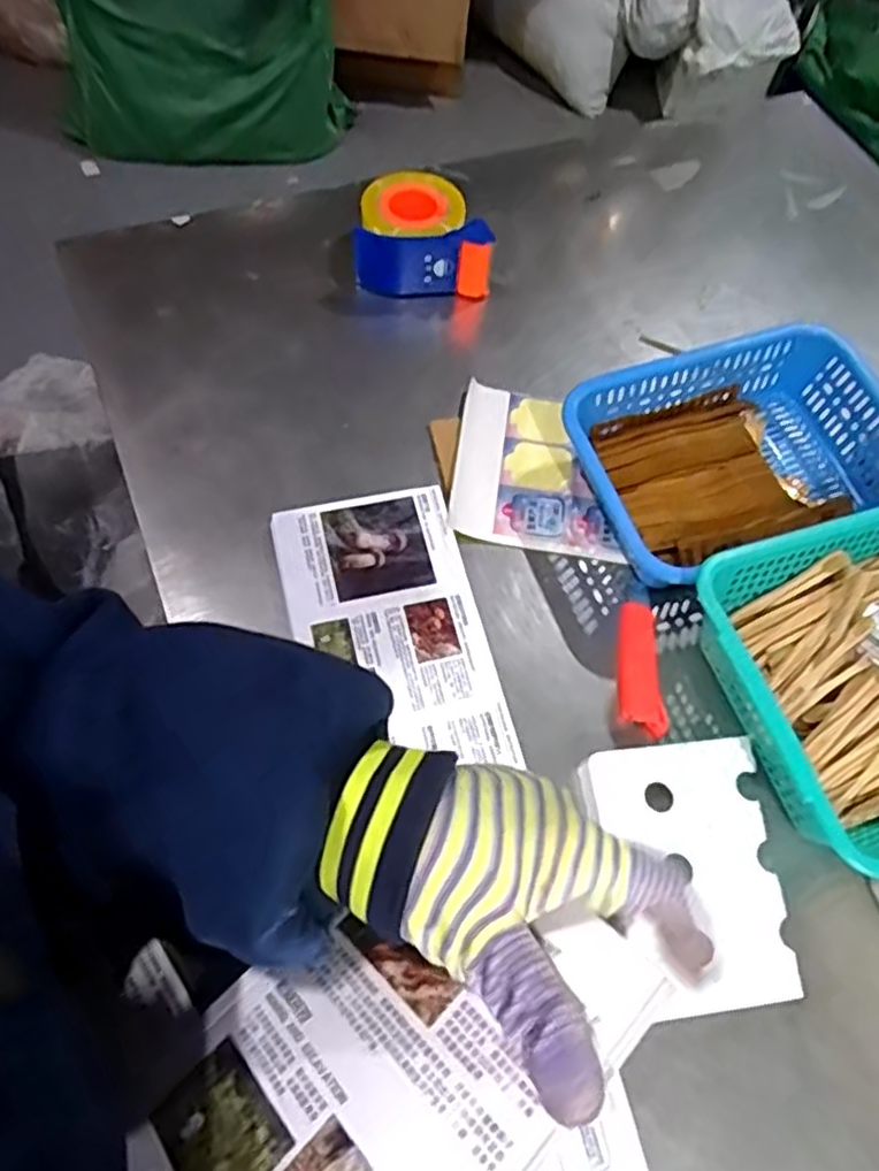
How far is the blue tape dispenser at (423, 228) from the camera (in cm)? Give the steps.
Opposite edges: (352, 237), (495, 237)
Real size ≈ 17.0 cm
Size in the image = 495 - 352 = 143 px
Focal length ≈ 750 px
Depth = focal length · real size / size in the image = 750 · 17.0 / 143 = 89.2 cm
